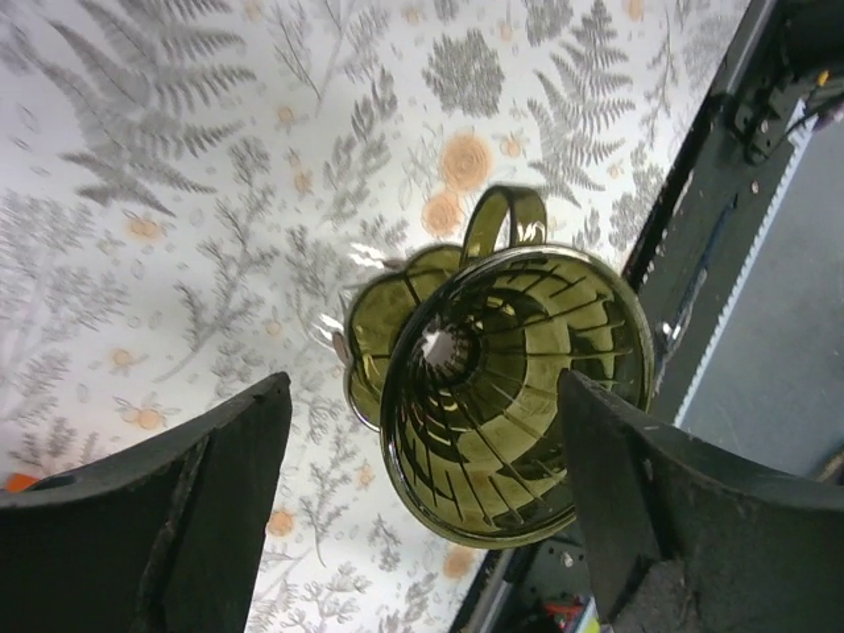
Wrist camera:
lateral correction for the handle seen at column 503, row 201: right
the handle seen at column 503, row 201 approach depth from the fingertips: 0.062 meters
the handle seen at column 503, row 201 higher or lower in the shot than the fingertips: higher
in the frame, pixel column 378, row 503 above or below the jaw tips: below
